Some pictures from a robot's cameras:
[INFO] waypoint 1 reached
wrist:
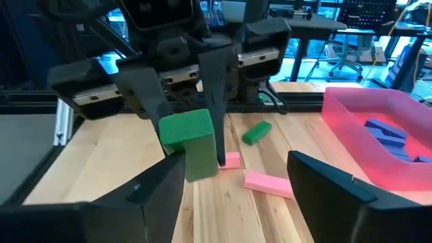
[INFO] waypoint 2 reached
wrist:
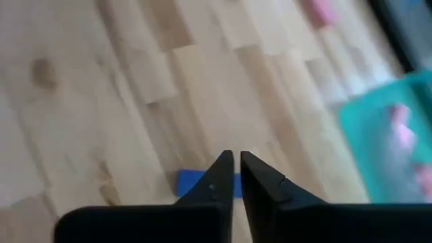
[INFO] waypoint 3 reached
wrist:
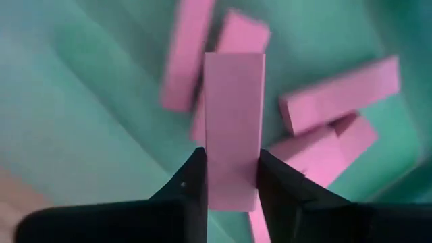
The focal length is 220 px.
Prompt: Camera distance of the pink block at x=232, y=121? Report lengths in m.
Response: ~0.091 m.

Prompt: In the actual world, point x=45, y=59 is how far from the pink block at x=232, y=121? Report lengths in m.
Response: ~0.120 m.

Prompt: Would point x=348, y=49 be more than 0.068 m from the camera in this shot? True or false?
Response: True.

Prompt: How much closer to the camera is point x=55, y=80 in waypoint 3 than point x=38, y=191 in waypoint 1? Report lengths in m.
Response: 0.175 m.

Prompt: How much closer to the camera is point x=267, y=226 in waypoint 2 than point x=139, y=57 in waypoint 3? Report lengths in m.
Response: 0.070 m.

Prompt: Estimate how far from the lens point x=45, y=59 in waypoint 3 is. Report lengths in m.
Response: ~0.129 m.

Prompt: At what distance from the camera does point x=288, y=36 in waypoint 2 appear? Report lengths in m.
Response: ~0.302 m.

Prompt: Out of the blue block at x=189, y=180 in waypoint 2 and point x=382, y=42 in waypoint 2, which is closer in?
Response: The blue block at x=189, y=180 in waypoint 2.

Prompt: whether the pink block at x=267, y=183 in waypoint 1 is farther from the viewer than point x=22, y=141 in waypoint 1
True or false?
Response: False.

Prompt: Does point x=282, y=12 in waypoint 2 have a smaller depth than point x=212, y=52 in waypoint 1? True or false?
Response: False.

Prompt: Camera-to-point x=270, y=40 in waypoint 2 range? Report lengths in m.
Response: ~0.291 m.

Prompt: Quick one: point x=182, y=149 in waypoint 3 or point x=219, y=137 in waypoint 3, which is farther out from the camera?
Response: Point x=182, y=149 in waypoint 3.

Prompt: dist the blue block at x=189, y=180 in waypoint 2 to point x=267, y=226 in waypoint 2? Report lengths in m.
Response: ~0.161 m.

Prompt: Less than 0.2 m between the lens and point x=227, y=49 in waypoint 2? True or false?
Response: False.

